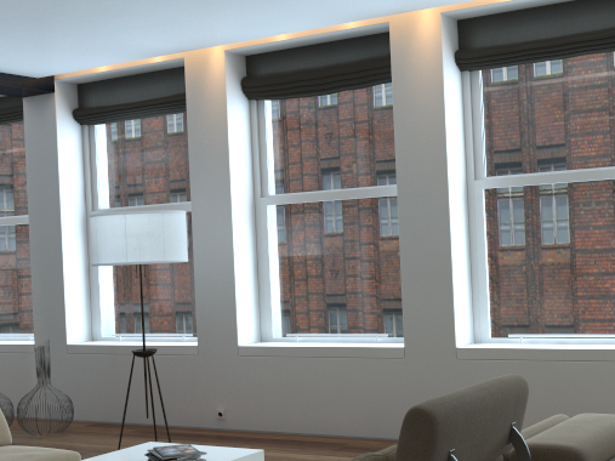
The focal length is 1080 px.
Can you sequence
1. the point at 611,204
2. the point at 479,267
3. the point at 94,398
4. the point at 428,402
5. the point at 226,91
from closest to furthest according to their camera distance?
the point at 428,402, the point at 611,204, the point at 479,267, the point at 226,91, the point at 94,398

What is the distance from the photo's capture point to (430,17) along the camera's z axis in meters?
7.57

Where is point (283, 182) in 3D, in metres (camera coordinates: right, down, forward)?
(-0.20, -0.38, 8.65)

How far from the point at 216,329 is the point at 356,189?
1.57 meters

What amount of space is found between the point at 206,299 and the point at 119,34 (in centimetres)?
222

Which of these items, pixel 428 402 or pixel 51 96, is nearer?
pixel 428 402

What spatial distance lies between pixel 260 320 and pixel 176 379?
2.76ft

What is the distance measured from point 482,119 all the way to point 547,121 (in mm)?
482

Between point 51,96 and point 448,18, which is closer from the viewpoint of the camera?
point 448,18

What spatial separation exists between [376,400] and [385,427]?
0.66 ft

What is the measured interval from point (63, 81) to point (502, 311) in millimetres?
4420

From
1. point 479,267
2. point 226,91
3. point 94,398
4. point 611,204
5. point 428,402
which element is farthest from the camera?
point 94,398

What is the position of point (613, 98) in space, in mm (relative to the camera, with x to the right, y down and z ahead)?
(2045, -879, 7297)

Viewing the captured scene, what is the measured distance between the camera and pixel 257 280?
8.71m

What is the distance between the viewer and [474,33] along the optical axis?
7707 mm

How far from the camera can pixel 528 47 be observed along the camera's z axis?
24.4 feet

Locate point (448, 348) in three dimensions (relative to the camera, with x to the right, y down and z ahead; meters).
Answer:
(0.98, 0.83, 7.51)

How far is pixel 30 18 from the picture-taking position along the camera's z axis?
23.0ft

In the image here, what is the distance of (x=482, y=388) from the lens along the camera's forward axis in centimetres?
334

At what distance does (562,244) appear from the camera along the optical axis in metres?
7.44

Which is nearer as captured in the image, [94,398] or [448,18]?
[448,18]

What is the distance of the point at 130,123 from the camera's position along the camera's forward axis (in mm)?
9459

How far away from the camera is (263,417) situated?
27.3 ft
